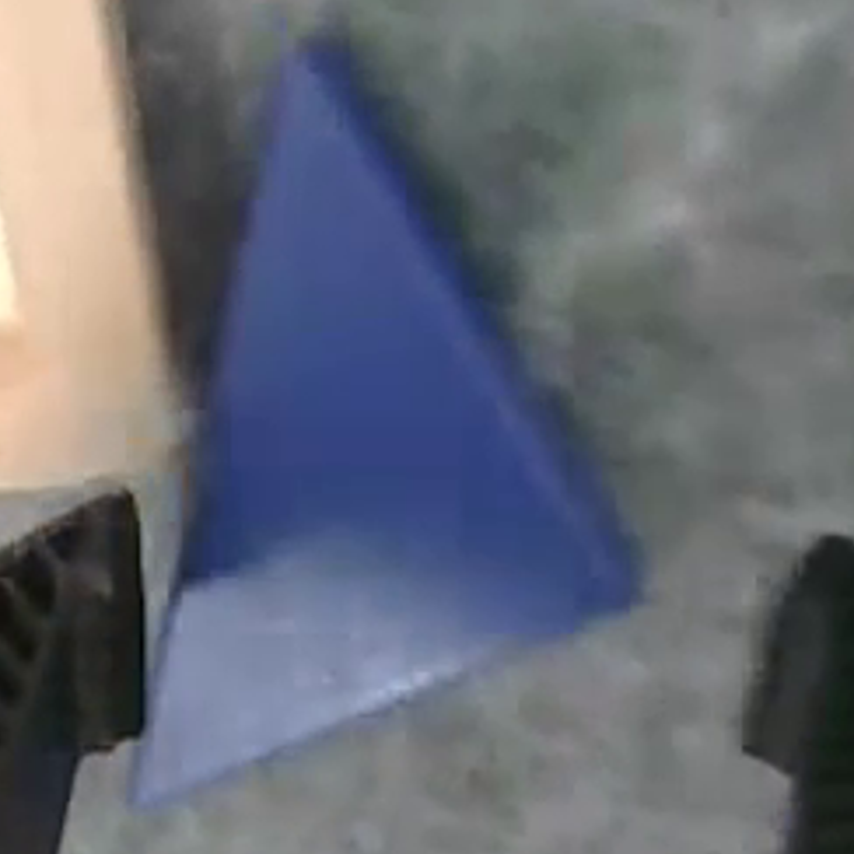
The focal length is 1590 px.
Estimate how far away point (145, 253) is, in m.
0.124
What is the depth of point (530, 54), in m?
0.119
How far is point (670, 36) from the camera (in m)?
0.118
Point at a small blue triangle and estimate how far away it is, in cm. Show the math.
Location: (404, 526)
Opposite edges: (204, 417), (599, 496)
Size in the image = √((599 − 204)² + (496 − 417)²) = 403 px
Physical size ≈ 3.3 cm
Depth = focal length × physical size / size in the image = 1590 × 3.3 / 403 = 13.0 cm
